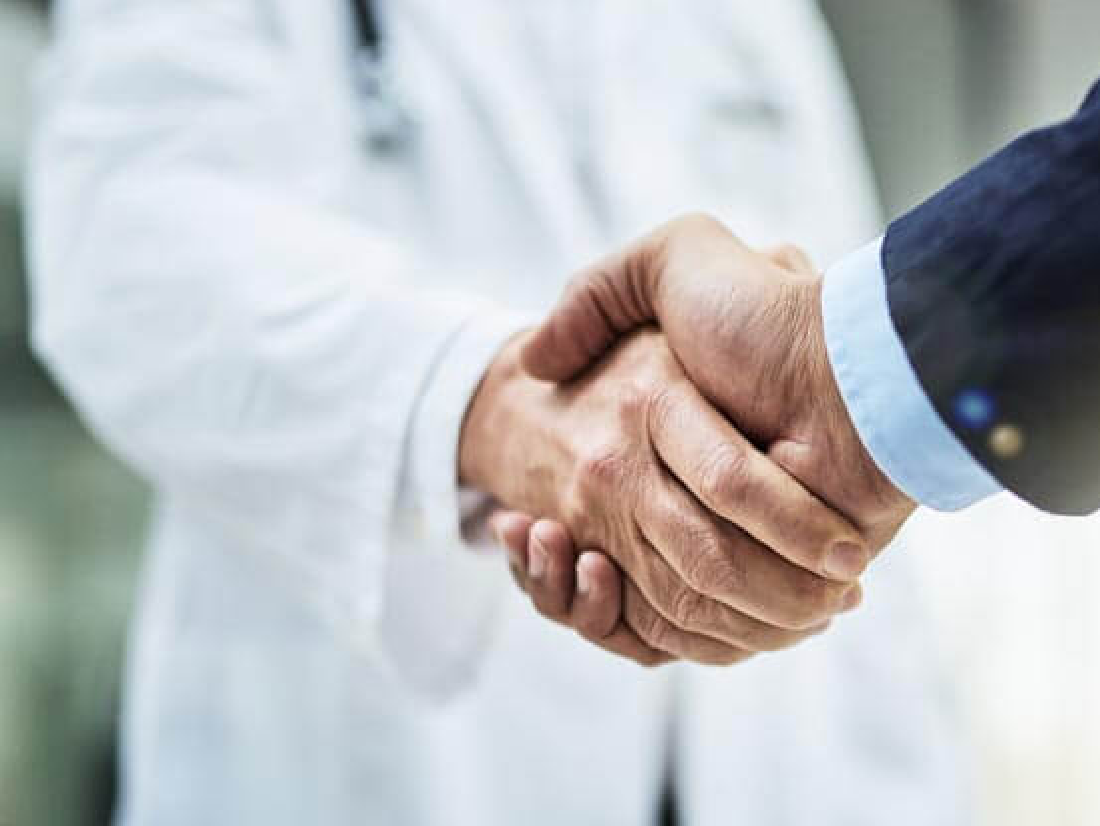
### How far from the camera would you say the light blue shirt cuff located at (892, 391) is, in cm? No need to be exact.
65cm

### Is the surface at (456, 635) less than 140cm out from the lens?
yes

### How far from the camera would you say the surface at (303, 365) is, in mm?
793mm

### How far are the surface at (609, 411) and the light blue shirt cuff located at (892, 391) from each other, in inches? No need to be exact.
5in

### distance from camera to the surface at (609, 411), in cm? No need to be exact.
74cm

